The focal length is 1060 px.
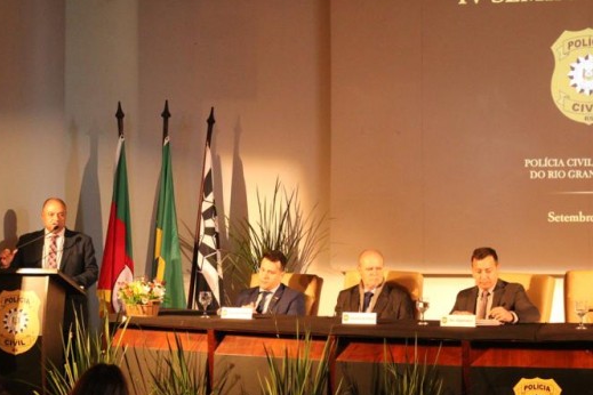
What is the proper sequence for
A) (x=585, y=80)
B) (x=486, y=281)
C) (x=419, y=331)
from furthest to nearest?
(x=585, y=80)
(x=486, y=281)
(x=419, y=331)

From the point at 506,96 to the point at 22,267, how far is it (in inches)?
132

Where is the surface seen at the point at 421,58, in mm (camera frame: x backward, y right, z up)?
(-7214, 850, 947)

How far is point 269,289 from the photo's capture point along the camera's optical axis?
592cm

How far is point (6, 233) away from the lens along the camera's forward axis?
23.0 feet

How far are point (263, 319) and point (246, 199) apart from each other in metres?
2.71

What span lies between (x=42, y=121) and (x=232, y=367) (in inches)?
132

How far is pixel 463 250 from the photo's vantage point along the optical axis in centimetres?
710

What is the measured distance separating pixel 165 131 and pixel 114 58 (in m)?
0.83

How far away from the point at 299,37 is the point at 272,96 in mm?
466

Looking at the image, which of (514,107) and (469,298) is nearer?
(469,298)

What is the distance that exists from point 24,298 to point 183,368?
1.88 m

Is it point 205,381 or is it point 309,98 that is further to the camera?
point 309,98

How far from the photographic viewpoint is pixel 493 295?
5726 millimetres

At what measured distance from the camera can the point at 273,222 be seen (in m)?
7.53

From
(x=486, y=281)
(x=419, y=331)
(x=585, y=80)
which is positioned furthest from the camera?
(x=585, y=80)

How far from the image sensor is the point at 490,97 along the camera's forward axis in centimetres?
710

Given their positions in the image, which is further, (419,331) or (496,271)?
(496,271)

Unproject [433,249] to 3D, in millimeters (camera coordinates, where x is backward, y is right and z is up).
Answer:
(-7149, 929, -352)

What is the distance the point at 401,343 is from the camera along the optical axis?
4.52m

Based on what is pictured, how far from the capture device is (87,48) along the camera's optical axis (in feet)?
25.9

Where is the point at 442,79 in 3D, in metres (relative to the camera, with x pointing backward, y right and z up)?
(-7.18, 0.99, 0.80)

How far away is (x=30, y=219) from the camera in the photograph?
288 inches
